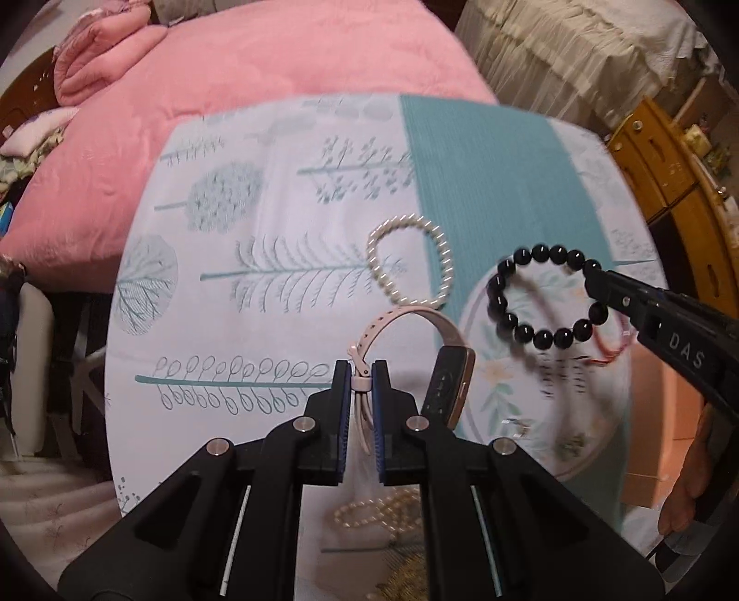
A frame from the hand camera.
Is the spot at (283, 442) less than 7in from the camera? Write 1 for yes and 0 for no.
1
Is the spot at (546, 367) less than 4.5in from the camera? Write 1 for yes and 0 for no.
0
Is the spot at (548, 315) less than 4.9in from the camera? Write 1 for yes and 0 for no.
0
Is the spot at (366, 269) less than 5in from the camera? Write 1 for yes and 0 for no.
0
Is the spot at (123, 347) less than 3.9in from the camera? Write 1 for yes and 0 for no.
0
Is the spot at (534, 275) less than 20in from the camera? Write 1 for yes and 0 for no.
1
